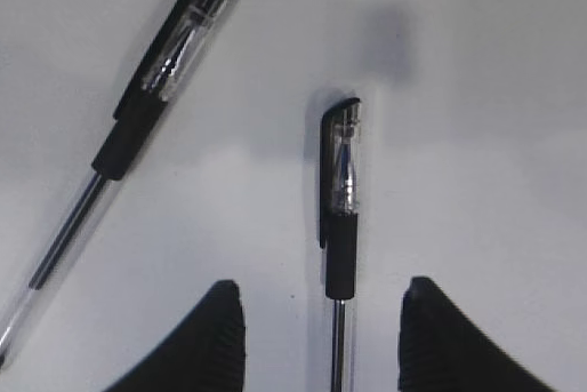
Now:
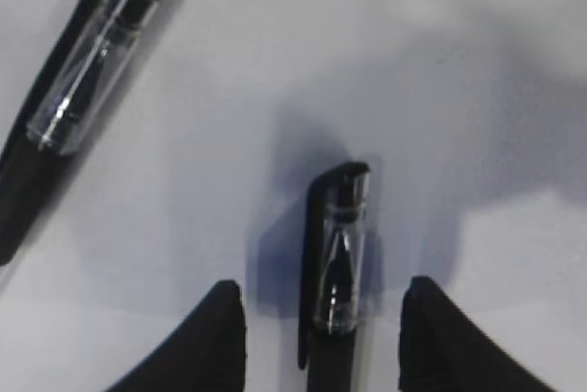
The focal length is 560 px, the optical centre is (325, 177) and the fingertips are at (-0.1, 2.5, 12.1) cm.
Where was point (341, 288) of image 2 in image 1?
[348, 182]
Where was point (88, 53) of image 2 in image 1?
[184, 31]
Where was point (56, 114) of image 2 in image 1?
[162, 70]
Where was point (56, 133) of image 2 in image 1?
[160, 83]
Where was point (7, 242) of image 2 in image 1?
[123, 162]
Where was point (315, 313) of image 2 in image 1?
[331, 202]
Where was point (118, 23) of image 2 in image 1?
[203, 12]
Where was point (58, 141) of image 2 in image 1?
[161, 89]
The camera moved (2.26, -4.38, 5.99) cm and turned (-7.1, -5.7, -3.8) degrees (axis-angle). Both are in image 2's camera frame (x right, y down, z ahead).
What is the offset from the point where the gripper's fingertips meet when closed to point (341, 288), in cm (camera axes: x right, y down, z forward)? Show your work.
Same point in image 1: (348, 182)
Lens distortion: small
Corrected for the turn = (348, 182) rotated by (7.1, 5.7, 3.8) degrees = (407, 115)
Disparity in y = 115 − 288 = -173 px
Pixels from centre = 115 − 177 = -62 px
Depth = (focal length × move down − pixels from centre × move ahead) ÷ disparity = (560 × (-4.38) − (-62) × 5.99) ÷ (-173) = (-2452.8 − (-371.38)) ÷ (-173) = -2081.42 ÷ (-173) = 12.0 cm
Right of the camera = (x − centre x) × depth ÷ focal length = (341 − 325) × 12.0 ÷ 560 = 0.3 cm
Down from the camera = (y − centre y) × depth ÷ focal length = (288 − 177) × 12.0 ÷ 560 = 2.4 cm
From the fingertips = (right, down, depth) − fingertips = (0.3, 2.4, 12.0) − (-0.1, 2.5, 12.1) = (0.4, -0.1, -0.1) cm
Between the fingers? yes
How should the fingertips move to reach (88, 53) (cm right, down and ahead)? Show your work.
Same point in image 1: (184, 31)
Lens distortion: small
Corrected for the turn = (184, 31) rotated by (7.1, 5.7, 3.8) degrees = (250, -50)
Disparity in x = 250 − 88 = 162 px
Pixels from centre = 250 − 325 = -75 px
Depth = (focal length × move right − pixels from centre × move ahead) ÷ disparity = (560 × 2.26 − (-75) × 5.99) ÷ 162 = (1265.6 − (-449.25)) ÷ 162 = 1714.85 ÷ 162 = 10.6 cm
Right of the camera = (x − centre x) × depth ÷ focal length = (88 − 325) × 10.6 ÷ 560 = -4.5 cm
Down from the camera = (y − centre y) × depth ÷ focal length = (53 − 177) × 10.6 ÷ 560 = -2.3 cm
From the fingertips = (right, down, depth) − fingertips = (-4.5, -2.3, 10.6) − (-0.1, 2.5, 12.1) = (-4.4, -4.8, -1.5) cm
Between the fingers? no
